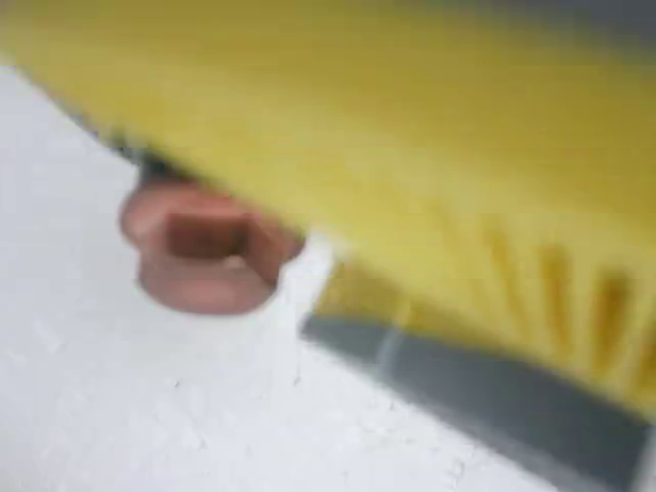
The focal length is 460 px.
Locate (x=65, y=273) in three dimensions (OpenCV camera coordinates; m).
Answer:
(-0.139, 0.014, 0.234)

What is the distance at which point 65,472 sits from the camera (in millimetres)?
190

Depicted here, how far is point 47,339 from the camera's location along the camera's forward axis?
8.52 inches

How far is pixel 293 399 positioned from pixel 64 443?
98 mm

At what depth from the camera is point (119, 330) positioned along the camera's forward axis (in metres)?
0.22

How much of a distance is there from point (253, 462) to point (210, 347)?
56 mm

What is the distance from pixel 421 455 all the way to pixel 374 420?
0.03m

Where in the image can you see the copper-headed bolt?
[206, 251]

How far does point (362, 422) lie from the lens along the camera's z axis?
0.709 feet

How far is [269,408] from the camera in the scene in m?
0.21

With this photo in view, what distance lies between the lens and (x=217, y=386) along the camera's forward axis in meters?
0.21

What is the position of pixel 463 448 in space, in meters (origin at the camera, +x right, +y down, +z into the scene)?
(0.057, 0.094, 0.217)

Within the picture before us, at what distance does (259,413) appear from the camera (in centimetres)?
21.2

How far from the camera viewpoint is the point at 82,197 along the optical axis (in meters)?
0.26

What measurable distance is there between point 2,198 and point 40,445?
0.14 m
